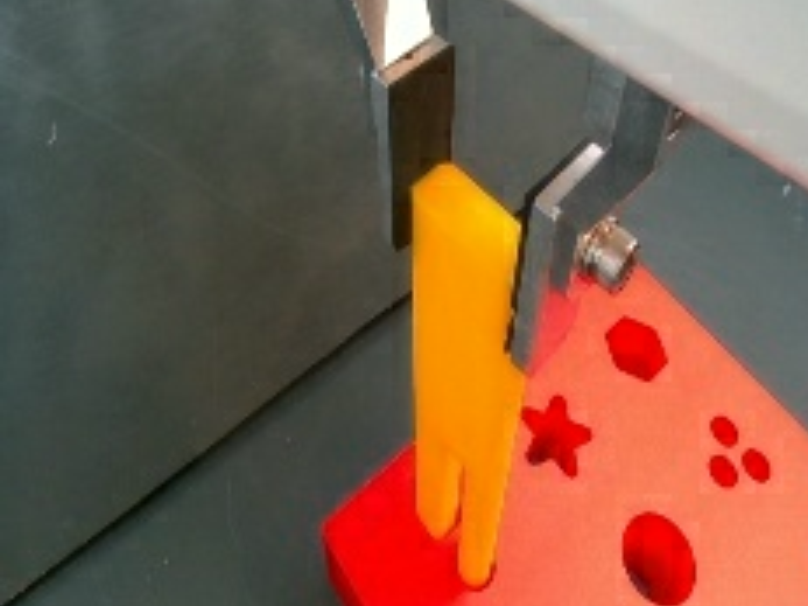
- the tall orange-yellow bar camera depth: 17.9 cm
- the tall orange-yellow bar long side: 14.2 cm
